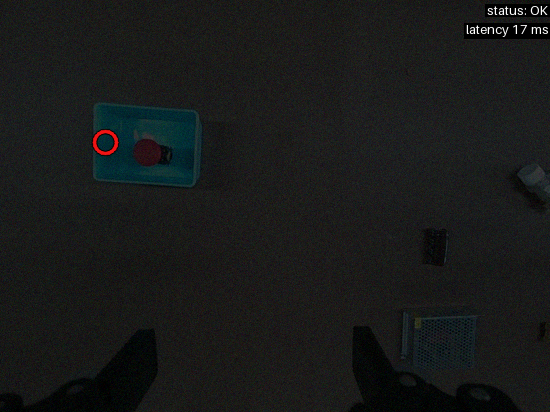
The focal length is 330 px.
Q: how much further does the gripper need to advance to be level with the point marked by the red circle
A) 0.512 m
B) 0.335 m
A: B
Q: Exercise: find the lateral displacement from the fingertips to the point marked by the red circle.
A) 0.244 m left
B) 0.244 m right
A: A
